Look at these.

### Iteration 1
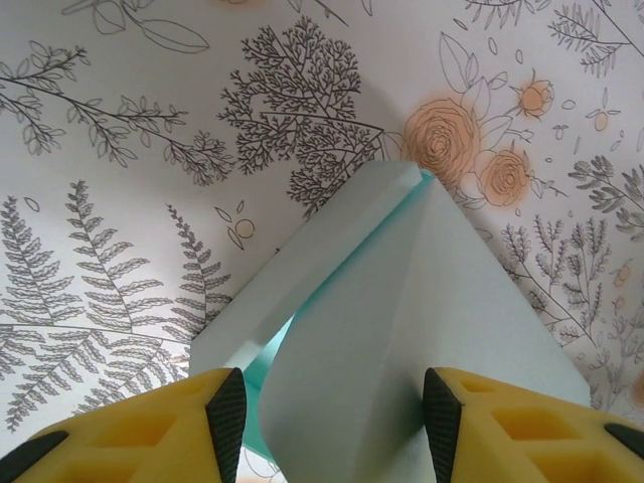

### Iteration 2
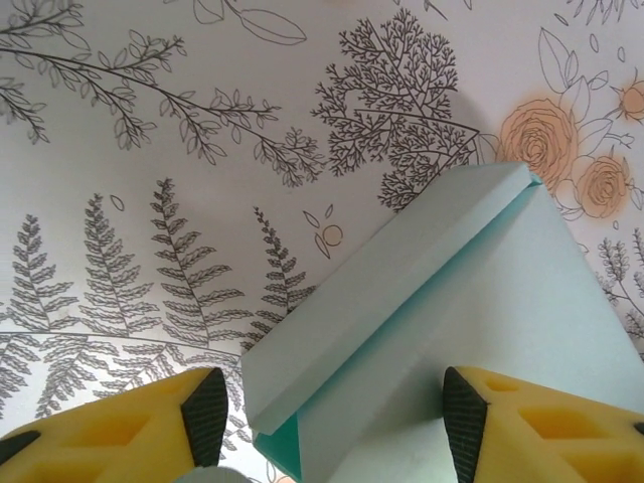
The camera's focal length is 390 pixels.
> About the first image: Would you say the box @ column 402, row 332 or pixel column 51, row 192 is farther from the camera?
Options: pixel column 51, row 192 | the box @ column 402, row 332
pixel column 51, row 192
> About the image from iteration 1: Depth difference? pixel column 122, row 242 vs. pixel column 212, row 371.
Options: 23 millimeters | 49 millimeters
49 millimeters
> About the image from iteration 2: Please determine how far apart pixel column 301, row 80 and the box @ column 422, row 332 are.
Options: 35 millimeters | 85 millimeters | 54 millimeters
85 millimeters
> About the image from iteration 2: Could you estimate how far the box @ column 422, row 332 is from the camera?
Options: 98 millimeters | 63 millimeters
98 millimeters
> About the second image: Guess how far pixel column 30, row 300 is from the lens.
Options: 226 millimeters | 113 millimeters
113 millimeters
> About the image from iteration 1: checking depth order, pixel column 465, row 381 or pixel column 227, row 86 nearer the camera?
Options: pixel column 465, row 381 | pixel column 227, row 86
pixel column 465, row 381
